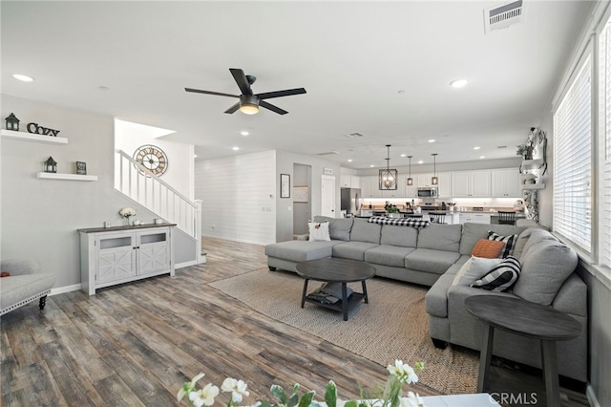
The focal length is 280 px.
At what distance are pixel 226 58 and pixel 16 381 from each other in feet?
10.3

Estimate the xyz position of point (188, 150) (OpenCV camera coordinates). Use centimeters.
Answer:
(-289, -131, 682)

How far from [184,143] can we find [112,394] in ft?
18.8

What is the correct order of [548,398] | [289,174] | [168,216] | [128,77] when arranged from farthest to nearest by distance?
[289,174]
[168,216]
[128,77]
[548,398]

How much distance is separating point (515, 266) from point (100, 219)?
5455 mm

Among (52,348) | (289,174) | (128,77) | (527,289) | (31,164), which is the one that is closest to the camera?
(527,289)

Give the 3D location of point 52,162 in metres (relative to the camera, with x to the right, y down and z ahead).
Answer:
(-3.55, -0.57, 3.87)

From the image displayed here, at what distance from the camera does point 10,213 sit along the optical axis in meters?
3.63

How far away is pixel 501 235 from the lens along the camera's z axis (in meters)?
3.97

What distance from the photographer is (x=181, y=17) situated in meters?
2.07

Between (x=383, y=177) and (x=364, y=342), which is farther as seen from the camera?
(x=383, y=177)

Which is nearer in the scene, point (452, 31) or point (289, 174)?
point (452, 31)

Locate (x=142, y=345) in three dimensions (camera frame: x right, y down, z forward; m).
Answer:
(-1.52, 1.32, 2.58)

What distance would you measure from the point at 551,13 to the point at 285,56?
2088 millimetres

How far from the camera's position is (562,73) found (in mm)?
2959

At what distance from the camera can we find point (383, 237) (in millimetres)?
5242

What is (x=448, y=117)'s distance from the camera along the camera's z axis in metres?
4.57

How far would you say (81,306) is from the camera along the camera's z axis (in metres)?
3.52

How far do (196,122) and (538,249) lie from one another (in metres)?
5.01

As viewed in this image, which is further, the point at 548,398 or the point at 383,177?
the point at 383,177

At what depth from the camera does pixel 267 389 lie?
1.99m

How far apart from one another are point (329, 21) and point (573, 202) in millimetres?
2804

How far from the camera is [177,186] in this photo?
6625mm
